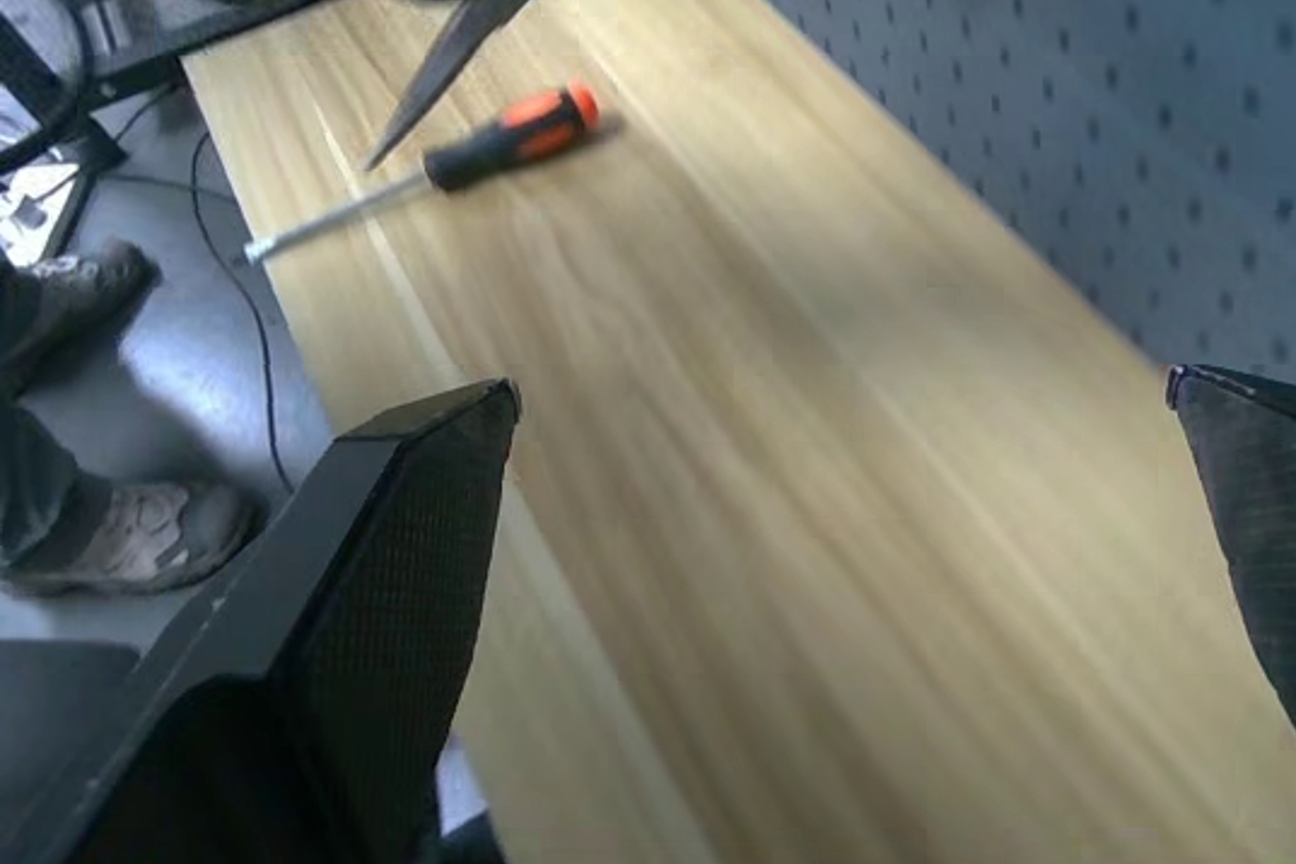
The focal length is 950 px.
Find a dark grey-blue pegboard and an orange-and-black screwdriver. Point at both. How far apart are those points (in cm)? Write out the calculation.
Dark grey-blue pegboard: pixel (1198, 6), depth ~ 28.5 cm
Orange-and-black screwdriver: pixel (544, 126), depth ~ 45.6 cm
Gap in the image plane ~ 23.6 cm
Depth gap = 45.6 - 28.5 = 17.1 cm
Straight-line distance = sqrt(gap in the image plane**2 + depth gap**2) = sqrt(23.6**2 + 17.1**2) = 29.1 cm
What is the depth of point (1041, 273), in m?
0.409
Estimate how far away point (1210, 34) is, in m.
0.287
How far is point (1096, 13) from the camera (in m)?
0.322
